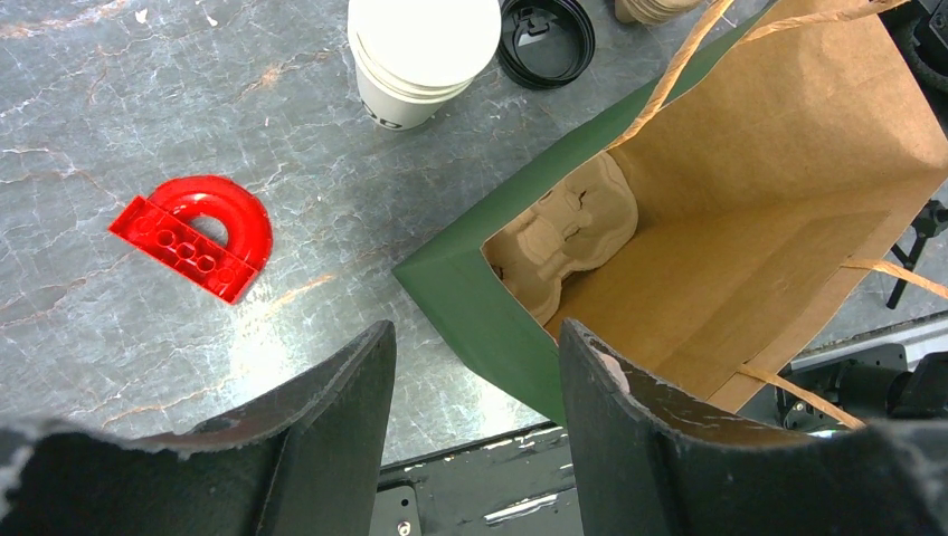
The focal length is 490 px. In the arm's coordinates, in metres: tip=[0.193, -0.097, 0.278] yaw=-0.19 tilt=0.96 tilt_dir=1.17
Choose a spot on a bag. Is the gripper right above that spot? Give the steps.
Bag: at (781, 168)
Going straight down, the gripper lands at: (386, 305)
Gap right in the picture ≈ 0.212 m
Gap up in the picture ≈ 0.085 m
Picture right, in the arm's axes = (cos(yaw), sin(yaw)) = (cos(-0.19), sin(-0.19)) = (0.982, -0.189)
Picture up, in the arm's axes = (-sin(yaw), cos(yaw)) = (0.189, 0.982)
Move = gap right · picture right + gap up · picture up = 0.212 · (0.982, -0.189) + 0.085 · (0.189, 0.982) = (0.224, 0.043) m
Target = tip + move = (0.193, -0.097) + (0.224, 0.043) = (0.417, -0.054) m
Distance to move = √(0.224² + 0.043²) = 0.228 m
Lined up (within 0.02 m)? 0.228 ≥ 0.02, so no
